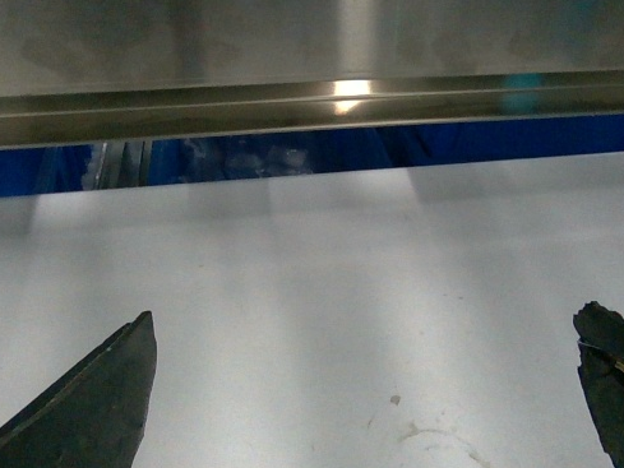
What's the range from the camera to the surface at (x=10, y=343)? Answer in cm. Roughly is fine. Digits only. 29
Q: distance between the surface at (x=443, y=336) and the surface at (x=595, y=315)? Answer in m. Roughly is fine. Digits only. 0.22
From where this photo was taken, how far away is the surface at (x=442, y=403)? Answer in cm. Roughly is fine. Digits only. 28
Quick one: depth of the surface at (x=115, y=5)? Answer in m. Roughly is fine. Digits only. 0.23
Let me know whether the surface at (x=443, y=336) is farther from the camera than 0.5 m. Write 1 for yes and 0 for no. 0
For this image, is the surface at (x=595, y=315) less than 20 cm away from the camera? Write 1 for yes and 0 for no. 1
